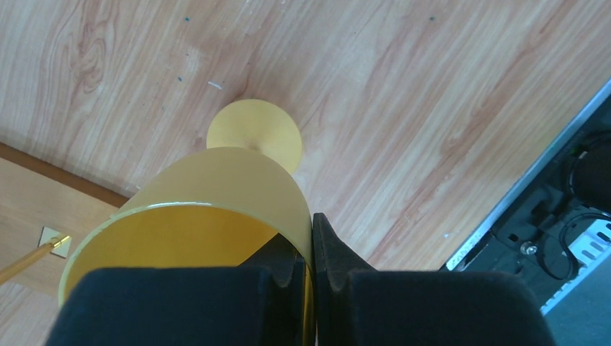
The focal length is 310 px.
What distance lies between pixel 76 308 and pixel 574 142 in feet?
1.13

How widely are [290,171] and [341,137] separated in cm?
5.5

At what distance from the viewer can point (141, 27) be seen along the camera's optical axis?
9.41 inches

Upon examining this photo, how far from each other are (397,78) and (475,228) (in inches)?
6.39

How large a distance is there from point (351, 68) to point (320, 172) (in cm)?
9.1

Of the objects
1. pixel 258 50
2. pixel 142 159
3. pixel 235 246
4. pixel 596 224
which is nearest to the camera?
pixel 235 246

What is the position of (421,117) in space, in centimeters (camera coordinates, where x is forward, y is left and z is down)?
(26.1, -9.3, -4.9)

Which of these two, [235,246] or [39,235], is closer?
[235,246]

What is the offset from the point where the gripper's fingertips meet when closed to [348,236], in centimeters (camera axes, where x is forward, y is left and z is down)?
(14.8, -3.6, 3.9)

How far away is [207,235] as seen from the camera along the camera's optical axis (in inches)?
5.60

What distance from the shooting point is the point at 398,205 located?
0.941 ft

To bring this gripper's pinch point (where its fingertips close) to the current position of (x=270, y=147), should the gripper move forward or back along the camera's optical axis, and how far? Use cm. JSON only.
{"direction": "forward", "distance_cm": 8.8}

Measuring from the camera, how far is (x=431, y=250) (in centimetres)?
30.3

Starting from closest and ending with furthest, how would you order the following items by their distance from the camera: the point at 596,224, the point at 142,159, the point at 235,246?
the point at 235,246, the point at 142,159, the point at 596,224

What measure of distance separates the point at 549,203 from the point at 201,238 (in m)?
0.30

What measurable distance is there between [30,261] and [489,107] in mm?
398

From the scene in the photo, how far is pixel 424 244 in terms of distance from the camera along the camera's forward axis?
0.30m

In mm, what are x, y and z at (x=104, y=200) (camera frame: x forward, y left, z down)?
(267, 178, 21)

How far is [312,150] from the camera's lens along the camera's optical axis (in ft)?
0.89

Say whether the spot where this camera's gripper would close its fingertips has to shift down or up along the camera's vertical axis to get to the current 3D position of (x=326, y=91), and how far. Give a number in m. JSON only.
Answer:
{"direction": "up", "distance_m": 0.087}

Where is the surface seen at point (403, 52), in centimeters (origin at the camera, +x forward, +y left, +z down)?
(24.5, -7.3, -9.8)

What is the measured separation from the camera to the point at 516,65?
248 millimetres

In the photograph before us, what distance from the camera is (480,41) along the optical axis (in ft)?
0.80

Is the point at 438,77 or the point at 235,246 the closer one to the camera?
the point at 235,246

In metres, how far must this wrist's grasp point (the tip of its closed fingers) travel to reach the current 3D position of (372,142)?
0.14

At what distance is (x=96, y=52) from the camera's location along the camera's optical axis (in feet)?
0.80

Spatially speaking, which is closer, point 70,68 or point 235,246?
point 235,246
